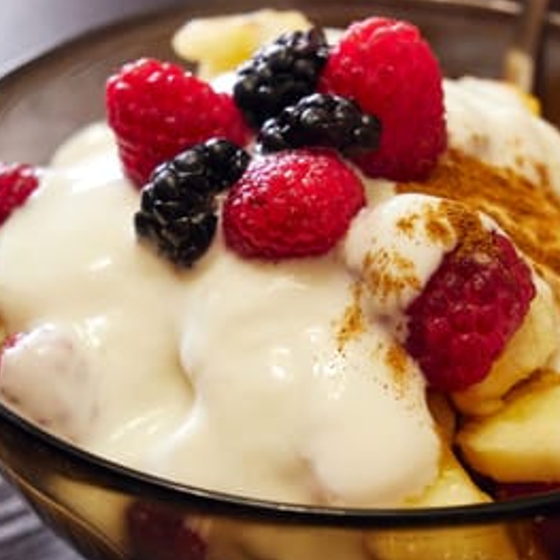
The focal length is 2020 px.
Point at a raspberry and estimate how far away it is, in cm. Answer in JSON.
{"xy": [392, 94], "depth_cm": 32.1}
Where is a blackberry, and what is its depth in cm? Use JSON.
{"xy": [188, 199], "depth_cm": 30.9}
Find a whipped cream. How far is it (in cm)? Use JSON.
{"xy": [305, 348], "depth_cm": 29.9}
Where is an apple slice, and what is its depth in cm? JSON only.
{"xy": [546, 435], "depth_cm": 29.5}
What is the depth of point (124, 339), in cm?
30.9
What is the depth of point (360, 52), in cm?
32.5
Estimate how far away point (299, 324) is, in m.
0.302
